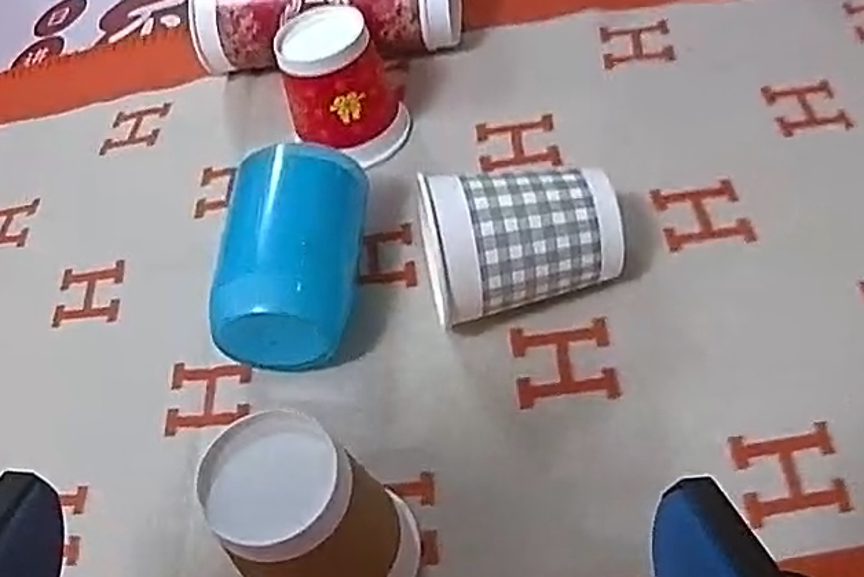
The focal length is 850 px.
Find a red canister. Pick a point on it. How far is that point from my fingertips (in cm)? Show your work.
Where the fingertips would meet: pixel (363, 505), depth ≈ 12.9 cm
Red canister: pixel (339, 91), depth ≈ 49.9 cm
Ahead = object depth - fingertip depth = 49.9 - 12.9 = 37.0 cm
Right of the fingertips ≈ -1.2 cm
Down from the fingertips ≈ -14.4 cm
Straight-line distance = sqrt(ahead^2 + right^2 + down^2) = sqrt(37.0^2 + (-1.2)^2 + (-14.4)^2) = 39.7 cm
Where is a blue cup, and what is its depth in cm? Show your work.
Position in the image: (286, 271)
Edges: (267, 368), (312, 145)
Apparent span = sqrt((312 - 267)^2 + (368 - 145)^2) = 227 px
True span ≈ 12.2 cm
Distance from the camera = focal length * true span / apparent span = 850 * 12.2 / 227 = 45.7 cm
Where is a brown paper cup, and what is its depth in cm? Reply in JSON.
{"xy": [324, 544], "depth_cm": 30.1}
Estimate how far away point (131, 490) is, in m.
0.426
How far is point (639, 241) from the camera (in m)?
0.443
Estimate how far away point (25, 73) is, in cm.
74.7
